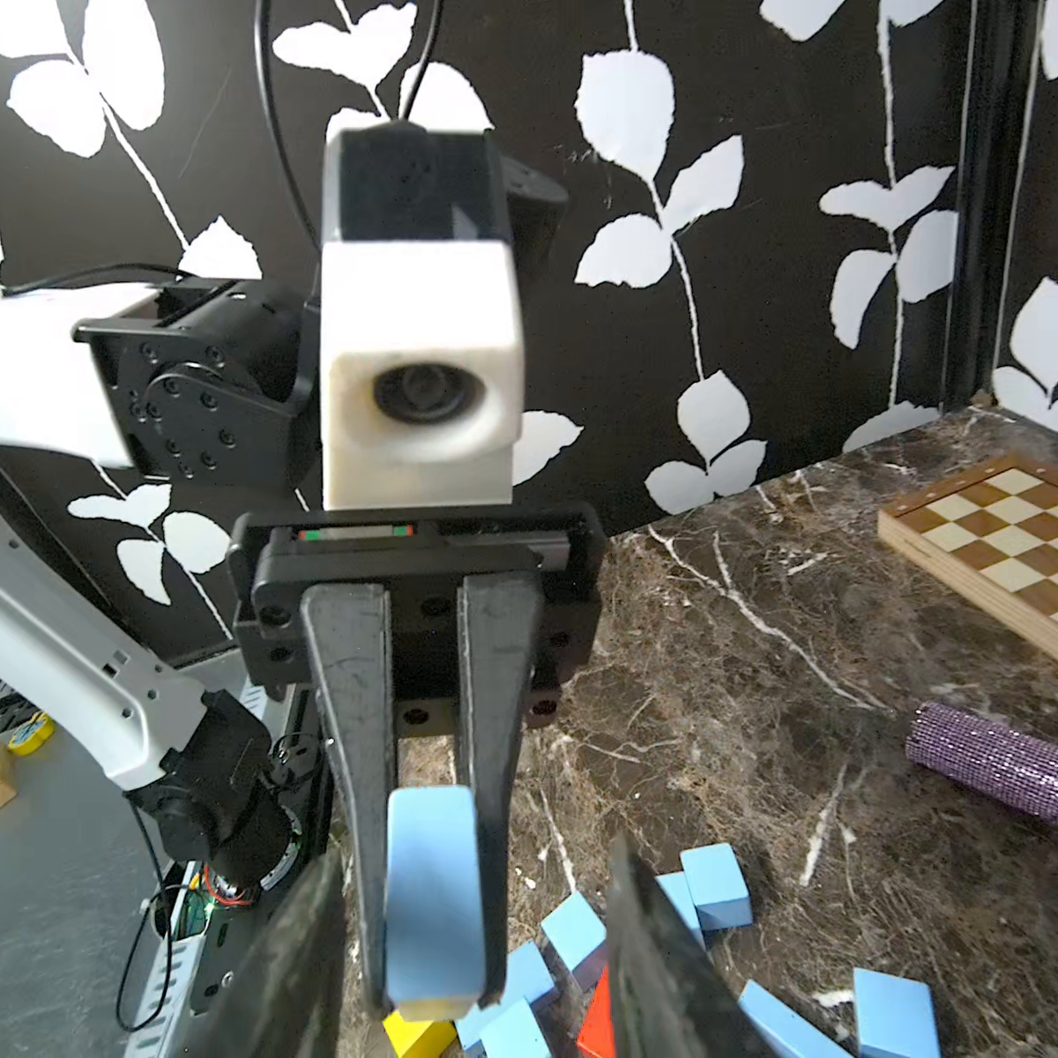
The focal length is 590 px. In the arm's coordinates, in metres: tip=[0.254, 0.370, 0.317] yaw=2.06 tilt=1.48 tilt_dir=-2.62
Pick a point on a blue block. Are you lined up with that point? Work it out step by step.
Blue block: at (430, 897)
Going straight down, the gripper lands at: (494, 934)
Gap right in the picture ≈ -0.011 m
Gap up in the picture ≈ 0.005 m
Picture right, in the arm's axes = (cos(yaw), sin(yaw)) = (cos(2.06), sin(2.06)) = (-0.470, 0.883)
Picture up, in the arm's axes = (-sin(yaw), cos(yaw)) = (-0.883, -0.470)
Move = gap right × picture right + gap up × picture up = -0.011 × (-0.470, 0.883) + 0.005 × (-0.883, -0.470) = (0.001, -0.012) m
Goal = tip + move = (0.254, 0.370) + (0.001, -0.012) = (0.255, 0.358) m
Distance to move = √(0.001² + (-0.012)²) = 0.012 m
Lined up (within 0.02 m)? 0.012 < 0.02, so yes
